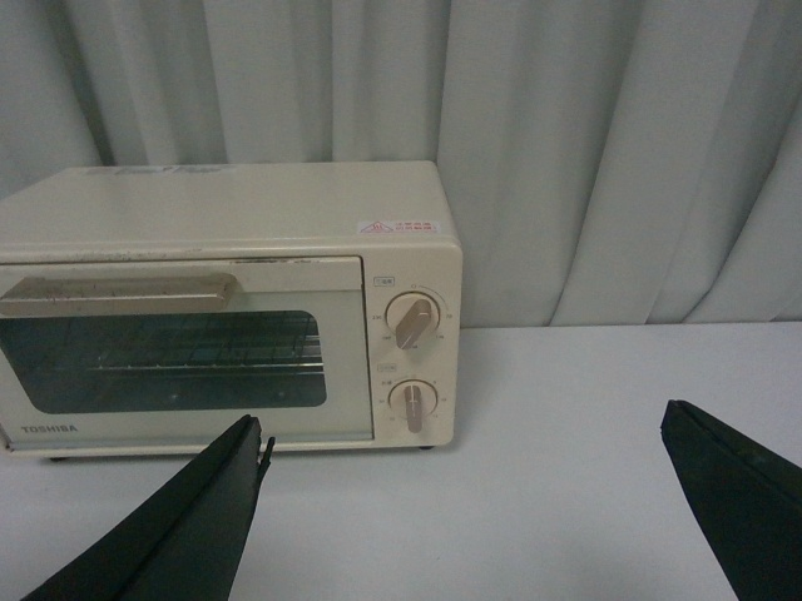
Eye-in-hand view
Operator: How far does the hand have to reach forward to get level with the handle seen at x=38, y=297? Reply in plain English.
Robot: The approach depth from the fingertips to the handle seen at x=38, y=297 is about 175 millimeters.
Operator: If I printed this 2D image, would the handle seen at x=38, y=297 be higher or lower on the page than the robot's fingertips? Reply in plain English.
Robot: In the 2D image, the handle seen at x=38, y=297 appears higher than the robot's fingertips.
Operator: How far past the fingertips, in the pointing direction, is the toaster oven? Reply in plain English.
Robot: Looking down the gripper's axis, the fingertips are behind the toaster oven by 174 millimeters.
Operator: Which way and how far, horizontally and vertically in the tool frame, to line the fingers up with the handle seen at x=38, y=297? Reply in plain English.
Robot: In the gripper's frame, pointing the fingers straight at the handle seen at x=38, y=297 calls for a shift of 220 millimeters left and 69 millimeters down.
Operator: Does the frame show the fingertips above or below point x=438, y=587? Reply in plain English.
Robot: The fingertips appear above point x=438, y=587 in the frame.
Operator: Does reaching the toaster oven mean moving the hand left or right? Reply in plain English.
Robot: To center on the toaster oven, the arm must translate left.
